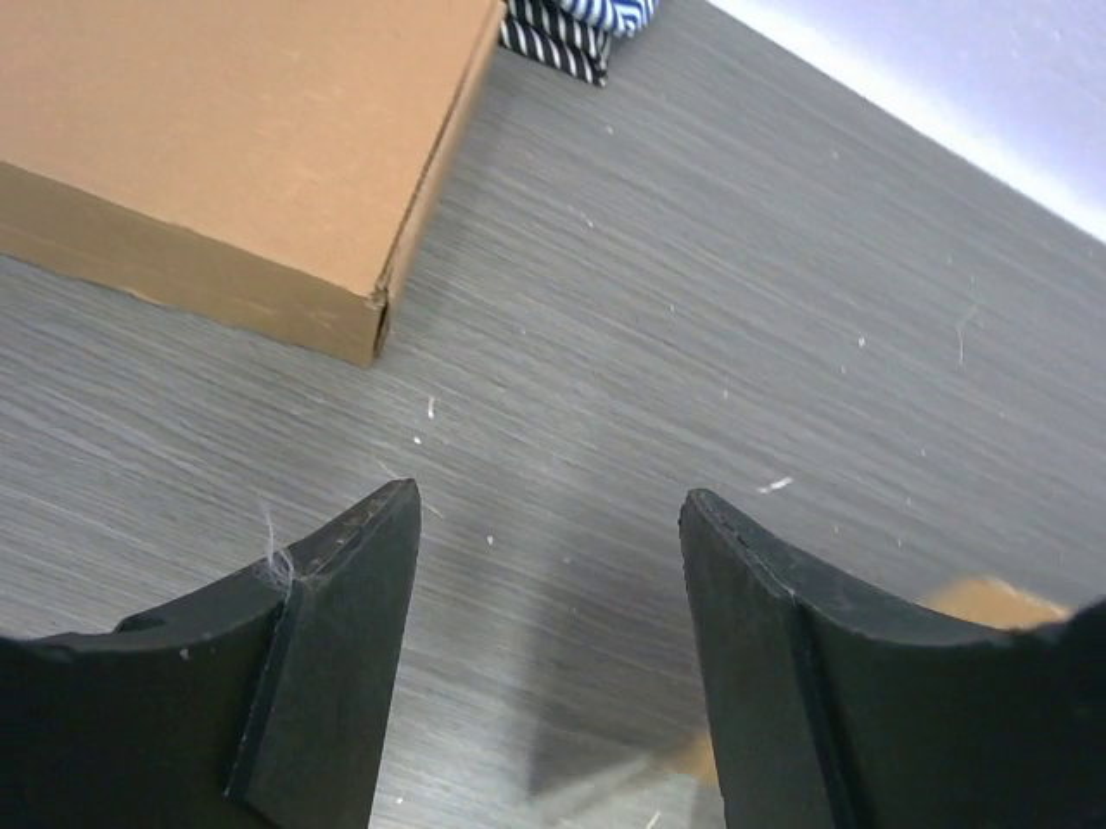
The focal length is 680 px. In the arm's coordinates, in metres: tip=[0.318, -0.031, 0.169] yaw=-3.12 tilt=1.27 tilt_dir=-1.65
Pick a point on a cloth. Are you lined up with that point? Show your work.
Cloth: pixel (540, 30)
Going straight down, the gripper lands at: (422, 583)
Gap right in the image ≈ 0.038 m
Gap up in the image ≈ 0.315 m
Image right, in the arm's axes = (cos(yaw), sin(yaw)) = (cos(-3.12), sin(-3.12)) = (-1.000, -0.022)
Image up, in the arm's axes = (-sin(yaw), cos(yaw)) = (0.022, -1.000)
Move = gap right * image right + gap up * image up = 0.038 * (-1.000, -0.022) + 0.315 * (0.022, -1.000) = (-0.031, -0.316) m
Goal = tip + move = (0.318, -0.031) + (-0.031, -0.316) = (0.287, -0.347) m
Distance to move = sqrt((-0.031)^2 + (-0.316)^2) = 0.318 m
Lined up (within 0.02 m)? 0.318 >= 0.02, so no
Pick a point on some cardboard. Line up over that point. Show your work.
Cardboard: pixel (232, 163)
Going straight down, the gripper lands at: (422, 583)
Gap right in the image ≈ -0.095 m
Gap up in the image ≈ 0.142 m
Image right, in the arm's axes = (cos(yaw), sin(yaw)) = (cos(-3.12), sin(-3.12)) = (-1.000, -0.022)
Image up, in the arm's axes = (-sin(yaw), cos(yaw)) = (0.022, -1.000)
Move = gap right * image right + gap up * image up = -0.095 * (-1.000, -0.022) + 0.142 * (0.022, -1.000) = (0.098, -0.140) m
Goal = tip + move = (0.318, -0.031) + (0.098, -0.140) = (0.416, -0.171) m
Distance to move = sqrt(0.098^2 + (-0.140)^2) = 0.171 m
Lined up to begin with (within 0.02 m)? 0.171 >= 0.02, so no
